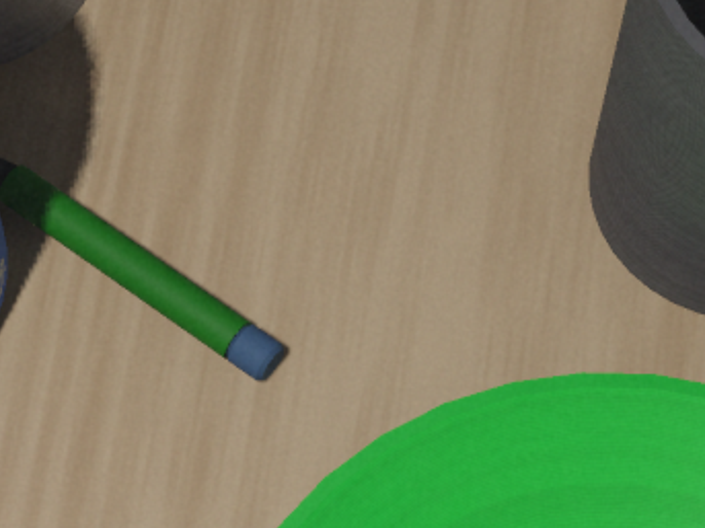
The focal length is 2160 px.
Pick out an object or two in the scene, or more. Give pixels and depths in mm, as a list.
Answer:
- pen (134,268): 458 mm

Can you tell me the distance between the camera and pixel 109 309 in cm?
46.4

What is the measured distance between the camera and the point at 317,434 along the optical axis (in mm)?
452

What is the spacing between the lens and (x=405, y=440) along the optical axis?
0.43 metres

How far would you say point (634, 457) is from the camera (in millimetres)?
433

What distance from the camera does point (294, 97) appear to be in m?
0.48

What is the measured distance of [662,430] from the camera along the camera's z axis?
0.43 metres
